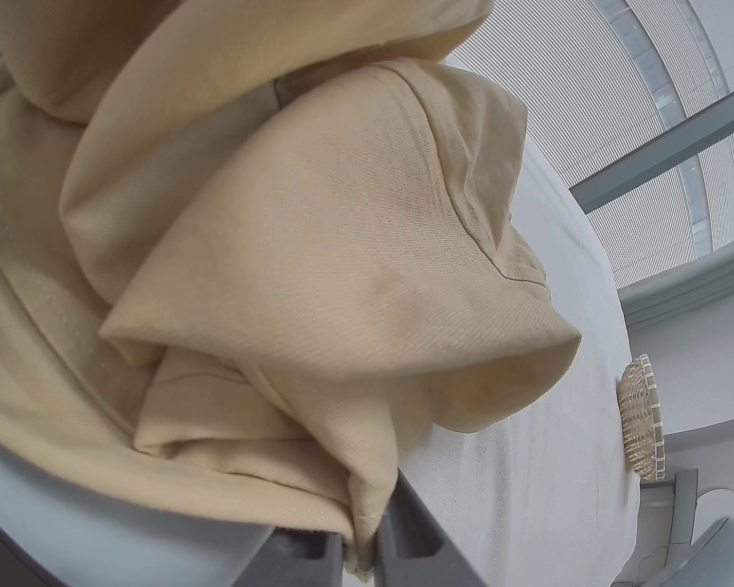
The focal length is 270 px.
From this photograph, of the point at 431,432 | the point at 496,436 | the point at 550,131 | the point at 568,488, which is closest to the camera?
the point at 431,432

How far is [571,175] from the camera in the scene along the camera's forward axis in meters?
1.10

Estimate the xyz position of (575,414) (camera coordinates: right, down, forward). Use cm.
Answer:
(24.4, 13.4, 24.3)

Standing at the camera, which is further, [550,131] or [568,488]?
[550,131]

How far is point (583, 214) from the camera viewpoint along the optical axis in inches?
39.50

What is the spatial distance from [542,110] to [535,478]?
1351 millimetres

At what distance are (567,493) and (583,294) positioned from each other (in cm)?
34.6

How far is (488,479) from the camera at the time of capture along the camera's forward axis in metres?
0.13

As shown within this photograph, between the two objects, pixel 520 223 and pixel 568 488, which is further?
pixel 520 223

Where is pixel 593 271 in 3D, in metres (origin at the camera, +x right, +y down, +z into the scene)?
(0.591, -0.069, 0.575)

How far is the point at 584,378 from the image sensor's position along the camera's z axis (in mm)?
287

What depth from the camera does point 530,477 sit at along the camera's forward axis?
6.27 inches

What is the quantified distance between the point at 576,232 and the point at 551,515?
2.110 ft

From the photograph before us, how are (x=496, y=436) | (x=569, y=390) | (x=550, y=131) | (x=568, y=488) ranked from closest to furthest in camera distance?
(x=496, y=436) → (x=568, y=488) → (x=569, y=390) → (x=550, y=131)

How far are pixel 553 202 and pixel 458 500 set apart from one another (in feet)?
2.00

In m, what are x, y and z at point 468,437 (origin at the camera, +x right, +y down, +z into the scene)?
(0.059, 0.081, 0.134)

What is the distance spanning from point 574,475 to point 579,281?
0.34 m

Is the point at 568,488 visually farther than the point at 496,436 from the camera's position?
Yes

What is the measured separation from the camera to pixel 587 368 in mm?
307

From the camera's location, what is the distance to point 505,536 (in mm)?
124

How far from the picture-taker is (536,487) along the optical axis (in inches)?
6.32

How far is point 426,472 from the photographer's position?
111 millimetres

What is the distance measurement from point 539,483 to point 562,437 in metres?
0.07
